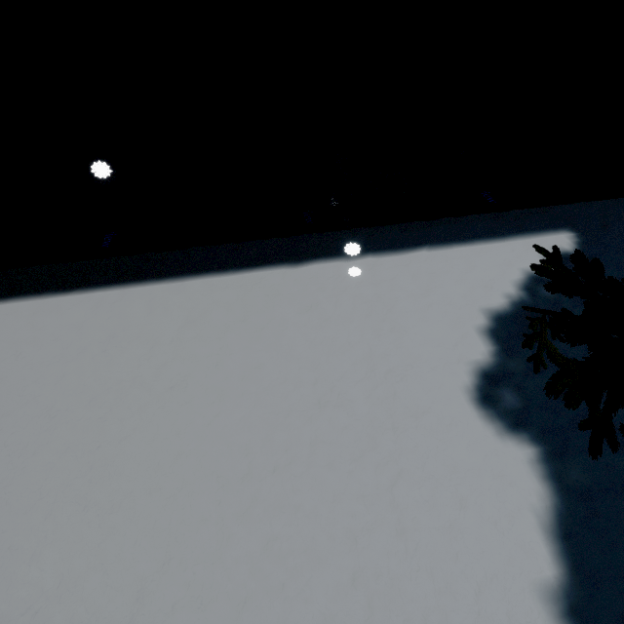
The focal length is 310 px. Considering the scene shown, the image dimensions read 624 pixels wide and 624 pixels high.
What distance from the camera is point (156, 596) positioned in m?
1.82

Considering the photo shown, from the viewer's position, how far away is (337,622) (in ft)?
5.70

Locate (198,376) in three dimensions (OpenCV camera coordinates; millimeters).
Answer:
(-988, 564, 2715)

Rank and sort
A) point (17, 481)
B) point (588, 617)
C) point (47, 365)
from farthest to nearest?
point (47, 365), point (17, 481), point (588, 617)

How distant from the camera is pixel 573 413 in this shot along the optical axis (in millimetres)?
2436

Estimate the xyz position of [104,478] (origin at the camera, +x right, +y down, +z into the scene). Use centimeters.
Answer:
(-148, 119, 223)

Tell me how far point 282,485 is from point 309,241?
269 centimetres

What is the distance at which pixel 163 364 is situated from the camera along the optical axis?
2.81 metres

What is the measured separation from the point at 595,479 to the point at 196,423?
289cm

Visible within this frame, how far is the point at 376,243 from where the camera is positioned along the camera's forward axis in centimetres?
382

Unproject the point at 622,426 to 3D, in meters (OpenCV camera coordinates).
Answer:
(1.92, 0.71, 1.93)

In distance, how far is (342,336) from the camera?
9.67 feet

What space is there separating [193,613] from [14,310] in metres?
3.32

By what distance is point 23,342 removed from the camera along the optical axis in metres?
2.98

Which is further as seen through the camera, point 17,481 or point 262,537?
point 17,481

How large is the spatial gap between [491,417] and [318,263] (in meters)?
2.24

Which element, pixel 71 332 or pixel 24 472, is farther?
pixel 71 332

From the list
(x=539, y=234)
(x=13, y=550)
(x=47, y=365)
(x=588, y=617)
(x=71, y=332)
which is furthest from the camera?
(x=539, y=234)

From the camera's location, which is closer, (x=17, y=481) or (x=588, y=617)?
(x=588, y=617)

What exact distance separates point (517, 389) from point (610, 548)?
3.47ft

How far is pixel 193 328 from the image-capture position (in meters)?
3.05

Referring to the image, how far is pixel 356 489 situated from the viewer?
214 centimetres

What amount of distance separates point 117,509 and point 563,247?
5027mm
